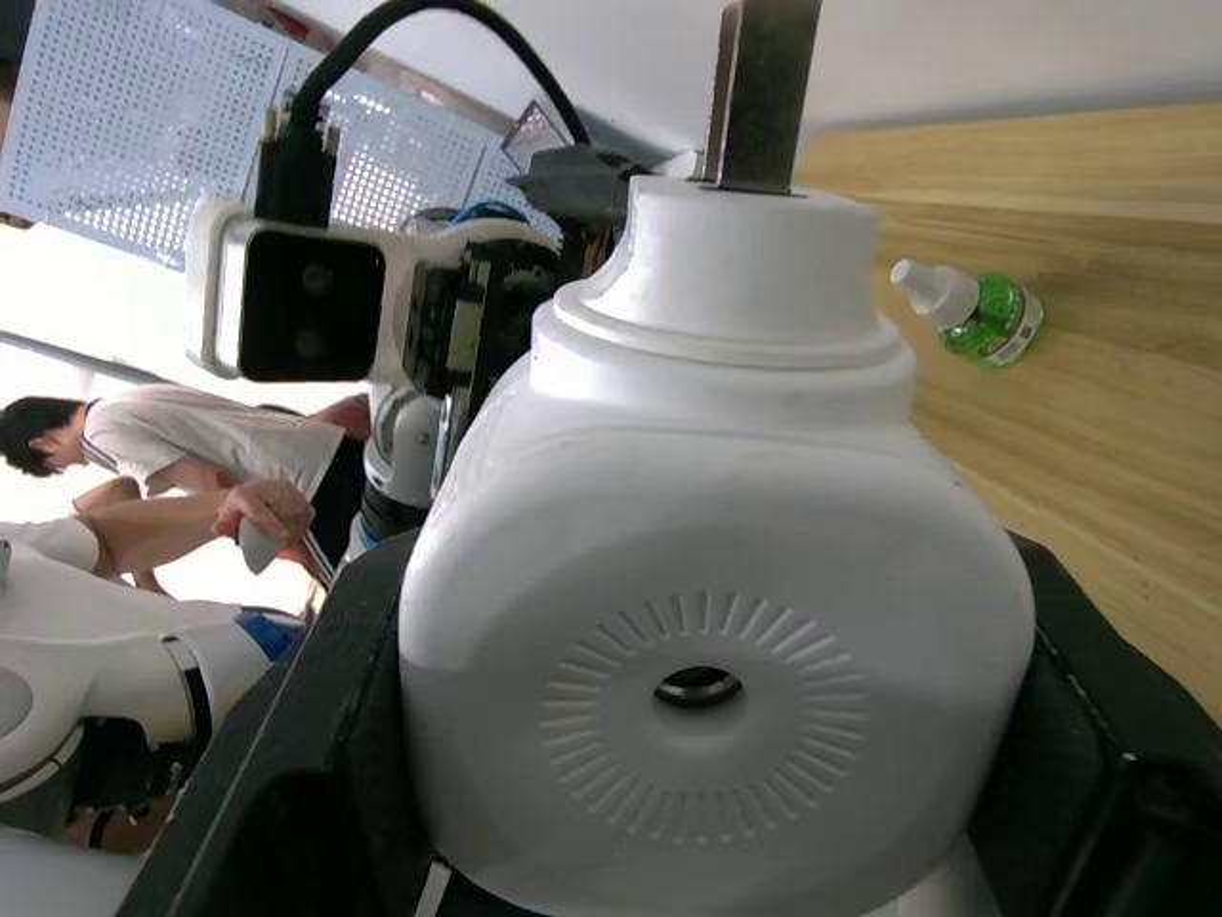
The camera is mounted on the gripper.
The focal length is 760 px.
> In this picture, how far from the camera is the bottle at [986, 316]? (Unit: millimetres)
368
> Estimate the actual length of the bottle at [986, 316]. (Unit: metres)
0.077
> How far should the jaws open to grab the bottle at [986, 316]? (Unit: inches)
1.4
